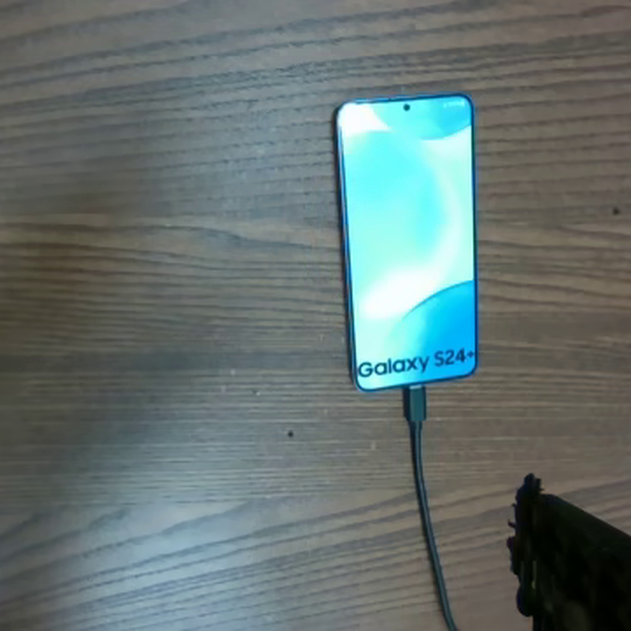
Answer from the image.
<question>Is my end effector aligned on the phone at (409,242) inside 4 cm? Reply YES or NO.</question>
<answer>NO</answer>
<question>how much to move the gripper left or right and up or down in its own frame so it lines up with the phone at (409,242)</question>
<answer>right: 8.8 cm and down: 2.8 cm</answer>
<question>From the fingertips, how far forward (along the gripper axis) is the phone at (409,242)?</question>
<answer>22.6 cm</answer>
